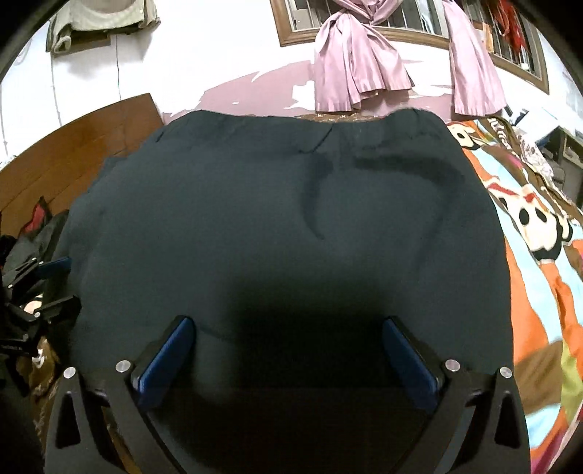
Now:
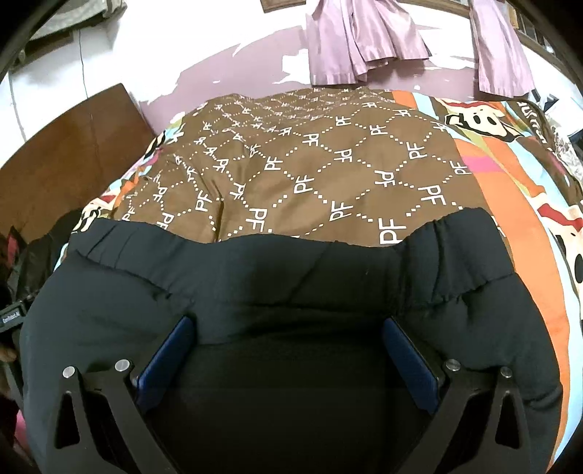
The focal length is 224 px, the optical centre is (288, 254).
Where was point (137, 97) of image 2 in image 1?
[161, 109]
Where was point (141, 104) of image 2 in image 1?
[165, 115]
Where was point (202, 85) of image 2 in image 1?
[223, 104]
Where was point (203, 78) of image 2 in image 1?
[224, 99]
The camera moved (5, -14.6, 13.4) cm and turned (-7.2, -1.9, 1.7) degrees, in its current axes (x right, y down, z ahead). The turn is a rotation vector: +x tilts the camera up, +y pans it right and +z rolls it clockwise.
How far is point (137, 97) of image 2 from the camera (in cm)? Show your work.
Match in image 1: (161, 109)
Lens distortion: too large to triangulate
Depth by eye ≈ 83.8 cm
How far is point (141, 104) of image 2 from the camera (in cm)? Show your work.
Match in image 1: (165, 115)
Lens distortion: too large to triangulate
Depth by eye ≈ 87.7 cm
